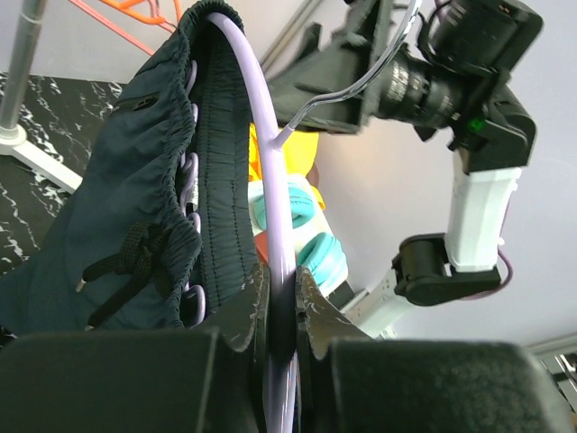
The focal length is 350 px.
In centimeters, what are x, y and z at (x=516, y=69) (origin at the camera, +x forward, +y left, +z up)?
(72.5, -47.2, 31.3)

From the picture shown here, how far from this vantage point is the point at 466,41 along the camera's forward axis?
0.917 ft

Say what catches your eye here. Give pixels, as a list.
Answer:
- hanger (273, 180)

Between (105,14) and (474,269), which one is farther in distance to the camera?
(105,14)

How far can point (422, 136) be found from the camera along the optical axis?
364 millimetres

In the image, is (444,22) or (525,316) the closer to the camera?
(444,22)

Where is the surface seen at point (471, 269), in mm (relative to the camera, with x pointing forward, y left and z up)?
(476, -247, -67)

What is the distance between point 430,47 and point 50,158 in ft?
2.067

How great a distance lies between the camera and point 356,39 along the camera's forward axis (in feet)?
0.800

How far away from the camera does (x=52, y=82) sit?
72.3 cm

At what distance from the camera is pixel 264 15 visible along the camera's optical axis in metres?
0.912

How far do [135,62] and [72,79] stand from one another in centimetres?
14.4

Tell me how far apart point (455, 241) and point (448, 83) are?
0.718 feet

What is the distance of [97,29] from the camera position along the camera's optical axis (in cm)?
69.5

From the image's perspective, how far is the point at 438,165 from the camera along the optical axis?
2.809ft

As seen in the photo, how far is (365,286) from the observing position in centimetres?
105.1

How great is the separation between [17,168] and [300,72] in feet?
1.914

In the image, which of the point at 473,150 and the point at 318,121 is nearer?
the point at 318,121
